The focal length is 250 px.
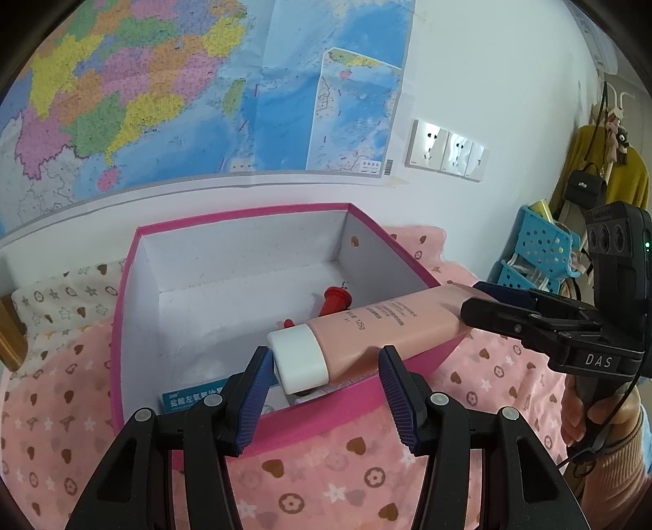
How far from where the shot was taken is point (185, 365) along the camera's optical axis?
0.22m

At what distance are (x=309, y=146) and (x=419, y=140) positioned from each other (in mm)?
188

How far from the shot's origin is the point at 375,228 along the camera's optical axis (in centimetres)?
30.1

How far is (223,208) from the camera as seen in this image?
29.6 cm

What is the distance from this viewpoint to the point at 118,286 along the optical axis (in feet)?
0.82

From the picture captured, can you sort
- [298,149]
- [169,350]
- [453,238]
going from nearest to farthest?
[169,350] < [298,149] < [453,238]

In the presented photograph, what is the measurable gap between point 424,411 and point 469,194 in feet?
1.78

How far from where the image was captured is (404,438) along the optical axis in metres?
0.07

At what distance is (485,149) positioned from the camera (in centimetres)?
39.7

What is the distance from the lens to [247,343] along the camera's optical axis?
0.26 meters

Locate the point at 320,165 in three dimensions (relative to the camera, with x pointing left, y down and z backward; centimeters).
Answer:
(1.0, -16.2, -31.2)

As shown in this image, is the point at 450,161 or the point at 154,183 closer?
the point at 154,183

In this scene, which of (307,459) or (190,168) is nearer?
(307,459)

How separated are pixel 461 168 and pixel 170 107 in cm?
49.3

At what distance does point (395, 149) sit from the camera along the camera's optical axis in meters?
0.34

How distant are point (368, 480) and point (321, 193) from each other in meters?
0.35

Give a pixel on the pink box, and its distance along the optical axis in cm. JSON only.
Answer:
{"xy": [326, 416], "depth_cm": 15.9}

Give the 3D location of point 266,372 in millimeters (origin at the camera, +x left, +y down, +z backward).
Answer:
(26, 37, -102)

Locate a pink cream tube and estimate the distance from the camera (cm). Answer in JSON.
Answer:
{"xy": [367, 330], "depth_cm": 13.0}
